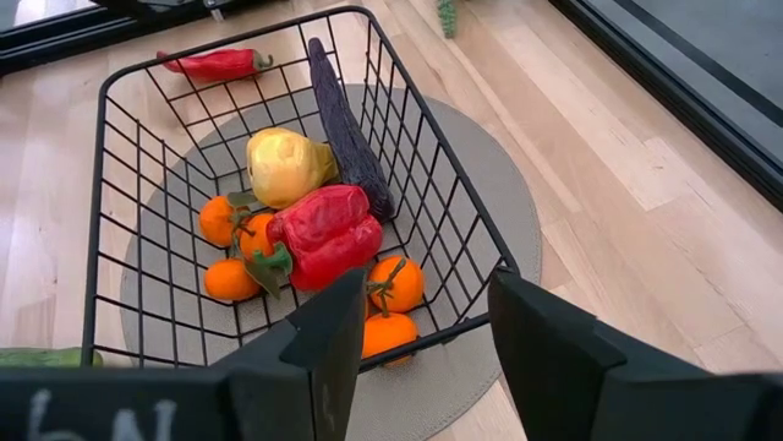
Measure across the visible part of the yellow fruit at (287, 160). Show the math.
Actual span ≈ 7.0 cm
Edges: (249, 180), (323, 143)
Span in pixels = √((323 − 249)² + (180 − 143)²) = 83 px
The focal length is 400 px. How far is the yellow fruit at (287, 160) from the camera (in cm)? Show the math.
Distance = focal length × actual span ÷ span in pixels = 400 × 7.0 ÷ 83 = 33.7 cm
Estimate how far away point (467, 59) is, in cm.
47.5
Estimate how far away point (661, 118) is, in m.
0.408
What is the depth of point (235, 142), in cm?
43.2
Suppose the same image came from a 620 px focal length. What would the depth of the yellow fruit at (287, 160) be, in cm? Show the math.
Distance = focal length × actual span ÷ span in pixels = 620 × 7.0 ÷ 83 = 52.3 cm
